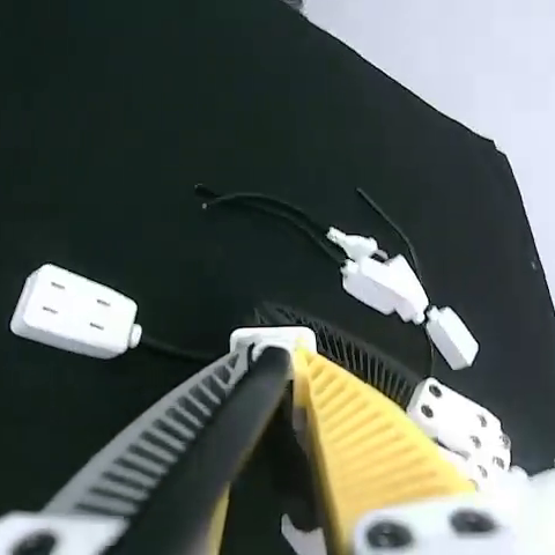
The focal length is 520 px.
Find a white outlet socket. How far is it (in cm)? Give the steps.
Location: (72, 313)
Edges: (21, 295), (138, 337)
Size in pixels = √((138 − 21)² + (337 − 295)²) = 124 px
Physical size ≈ 5.7 cm
Depth = focal length × physical size ÷ size in pixels = 520 × 5.7 ÷ 124 = 23.9 cm
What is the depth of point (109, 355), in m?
0.260
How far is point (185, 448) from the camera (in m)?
0.089
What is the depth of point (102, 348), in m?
0.253
